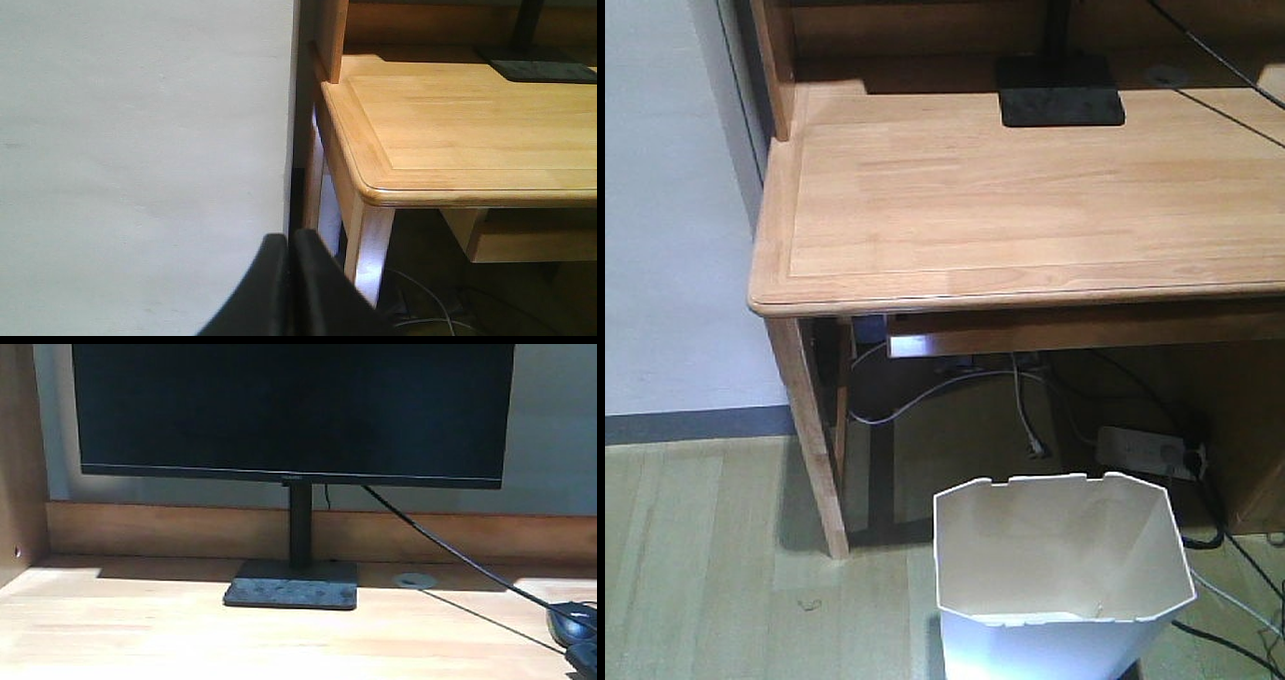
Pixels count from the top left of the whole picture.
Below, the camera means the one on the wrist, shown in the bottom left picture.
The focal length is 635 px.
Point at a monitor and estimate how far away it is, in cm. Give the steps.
Location: (290, 381)
Endpoints: (78, 446), (505, 446)
Size in pixels = 505 − 78 = 427 px
Actual size ≈ 52.8 cm
Distance = focal length × actual size ÷ size in pixels = 635 × 52.8 ÷ 427 = 78.5 cm
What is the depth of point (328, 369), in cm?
76.9
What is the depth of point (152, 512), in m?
0.970
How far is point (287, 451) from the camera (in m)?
0.801
